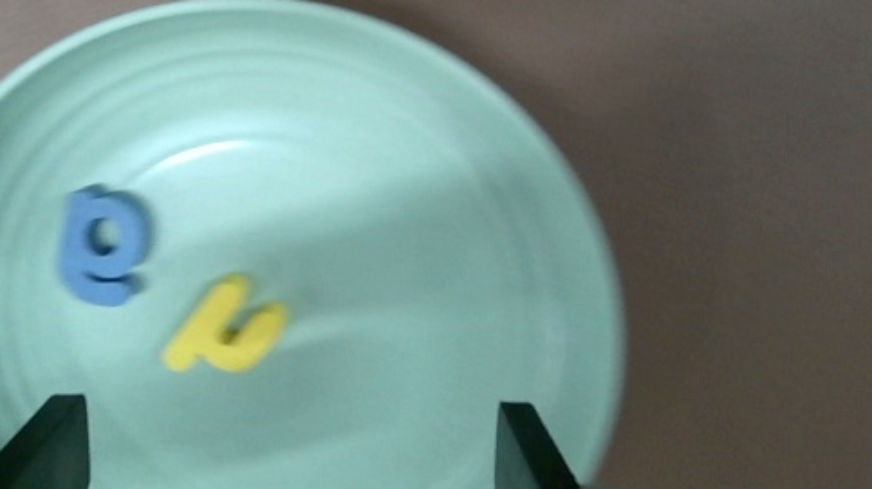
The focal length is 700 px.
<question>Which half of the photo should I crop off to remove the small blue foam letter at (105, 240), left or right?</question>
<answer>left</answer>
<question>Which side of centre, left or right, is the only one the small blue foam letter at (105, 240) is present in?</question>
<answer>left</answer>
